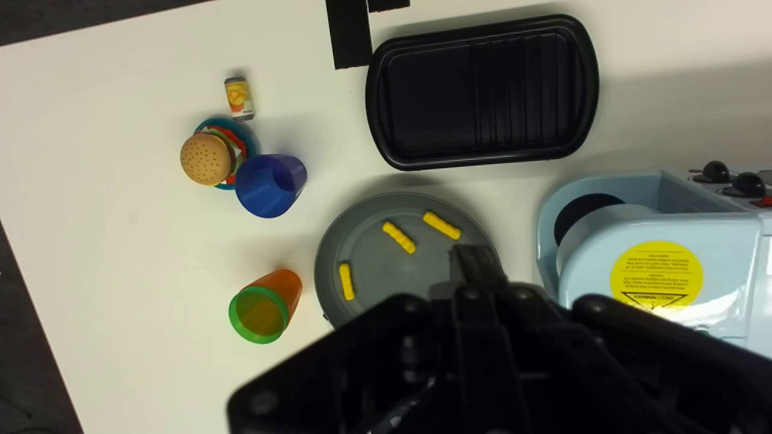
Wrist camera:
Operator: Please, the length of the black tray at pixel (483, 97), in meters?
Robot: 0.265
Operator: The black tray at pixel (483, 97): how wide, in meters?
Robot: 0.155
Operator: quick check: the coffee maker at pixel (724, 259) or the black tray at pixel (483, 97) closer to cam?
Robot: coffee maker
